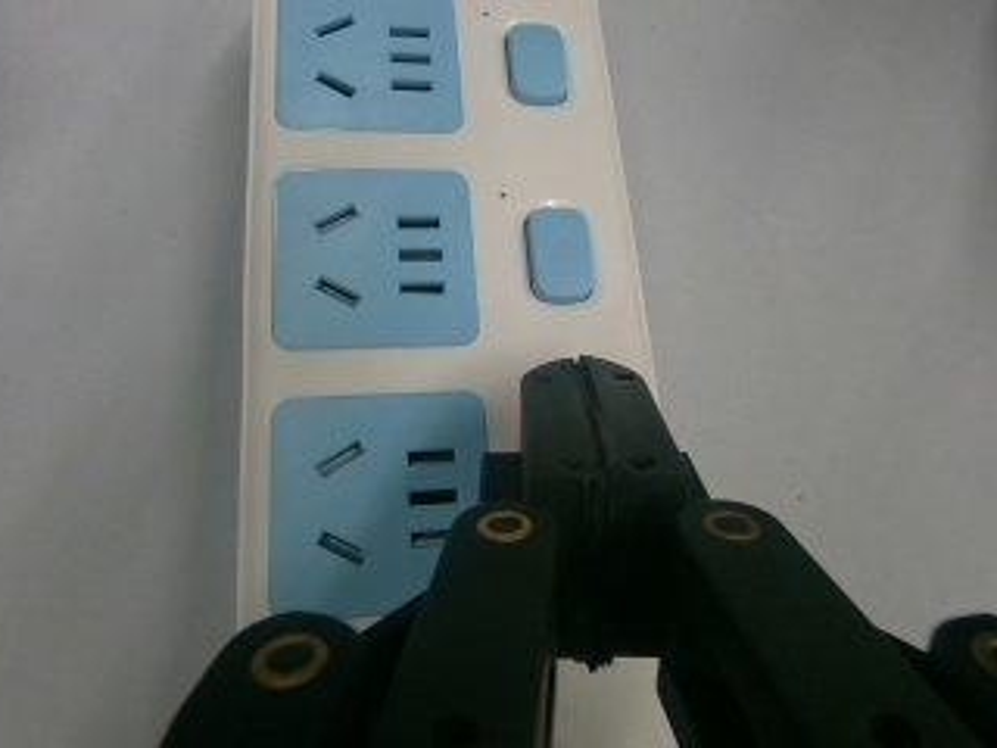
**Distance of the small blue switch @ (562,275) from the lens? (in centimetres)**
11.9 centimetres

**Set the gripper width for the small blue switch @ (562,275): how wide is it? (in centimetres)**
1.1 centimetres

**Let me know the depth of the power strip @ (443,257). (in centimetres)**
11.7 centimetres

